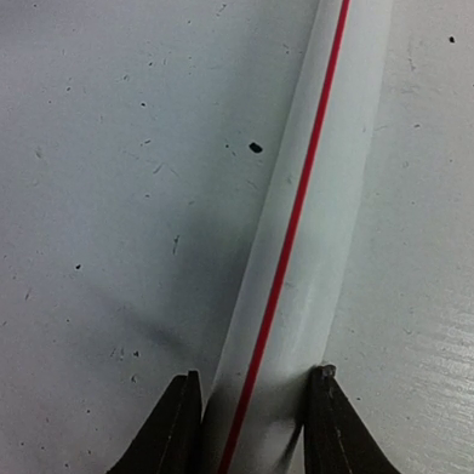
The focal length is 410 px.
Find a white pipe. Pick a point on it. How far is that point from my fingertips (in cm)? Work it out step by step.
Where the fingertips would meet: at (260, 390), depth ≈ 9.4 cm
White pipe: at (262, 440), depth ≈ 8.4 cm
Forward = object depth - fingertip depth = 8.4 - 9.4 = -1.0 cm
Right of the fingertips ≈ 0.1 cm
Down from the fingertips ≈ 0.9 cm
Distance = √(forward² + right² + down²) = √((-1.0)² + 0.1² + 0.9²) = 1.3 cm
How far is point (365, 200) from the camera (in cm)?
11.3
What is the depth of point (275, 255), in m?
0.105
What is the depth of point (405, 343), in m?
0.097
